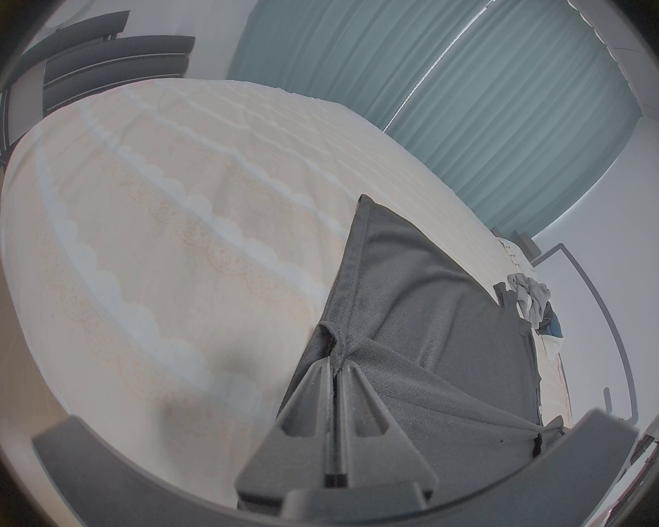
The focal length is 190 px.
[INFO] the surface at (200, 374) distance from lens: 2.7 in
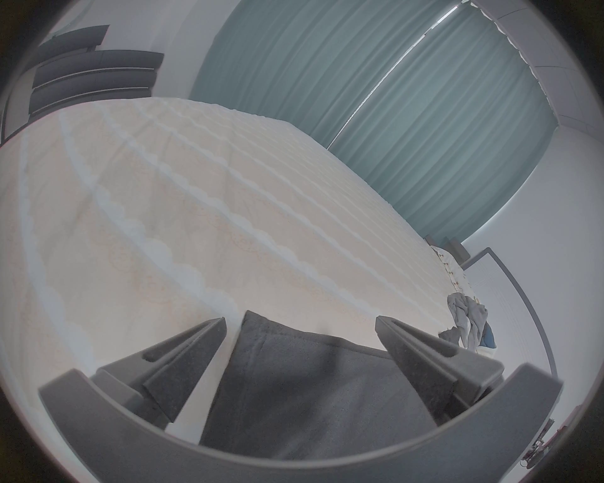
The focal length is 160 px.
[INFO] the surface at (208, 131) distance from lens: 9.9 in
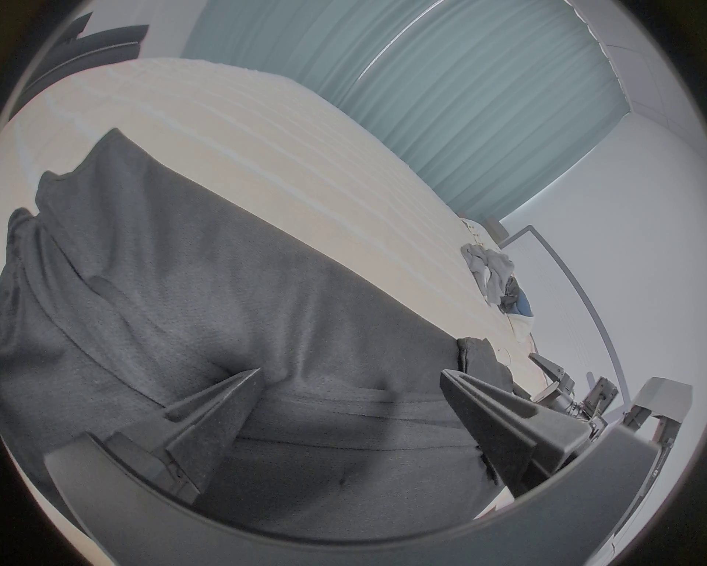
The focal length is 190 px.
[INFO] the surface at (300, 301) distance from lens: 4.7 in
